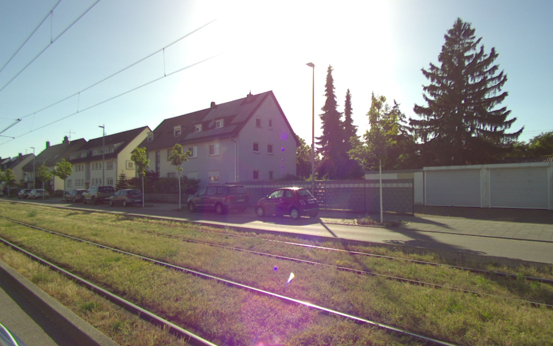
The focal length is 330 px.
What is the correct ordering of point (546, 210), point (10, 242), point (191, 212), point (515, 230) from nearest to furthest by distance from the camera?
point (10, 242) < point (515, 230) < point (546, 210) < point (191, 212)

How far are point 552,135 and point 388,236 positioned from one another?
46655 millimetres

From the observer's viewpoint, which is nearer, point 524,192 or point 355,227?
point 355,227

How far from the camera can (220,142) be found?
115ft

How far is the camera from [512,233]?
10.8m

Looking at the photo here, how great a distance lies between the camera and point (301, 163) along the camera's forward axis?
46548mm

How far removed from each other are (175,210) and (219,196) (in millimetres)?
7290

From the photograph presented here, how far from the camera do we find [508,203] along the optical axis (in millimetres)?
16891

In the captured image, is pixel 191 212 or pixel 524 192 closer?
pixel 524 192

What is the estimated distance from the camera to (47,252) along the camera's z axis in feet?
25.8

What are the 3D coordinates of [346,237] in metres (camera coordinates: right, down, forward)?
(2.15, 1.93, 10.05)

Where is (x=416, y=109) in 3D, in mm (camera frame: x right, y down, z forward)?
(15608, -6840, 36743)

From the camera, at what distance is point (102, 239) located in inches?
393

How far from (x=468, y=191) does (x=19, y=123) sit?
33.4 m

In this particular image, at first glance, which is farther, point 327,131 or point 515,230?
point 327,131

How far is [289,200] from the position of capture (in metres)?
15.7

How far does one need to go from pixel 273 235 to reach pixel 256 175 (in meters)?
25.1

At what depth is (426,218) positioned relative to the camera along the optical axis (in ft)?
51.3

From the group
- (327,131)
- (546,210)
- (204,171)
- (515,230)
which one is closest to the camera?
(515,230)

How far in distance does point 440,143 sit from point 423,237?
87.7 feet

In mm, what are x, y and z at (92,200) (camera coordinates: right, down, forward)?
(-17908, 2586, 32016)

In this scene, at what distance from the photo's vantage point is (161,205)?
30.9 m

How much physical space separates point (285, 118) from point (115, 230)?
2885 cm
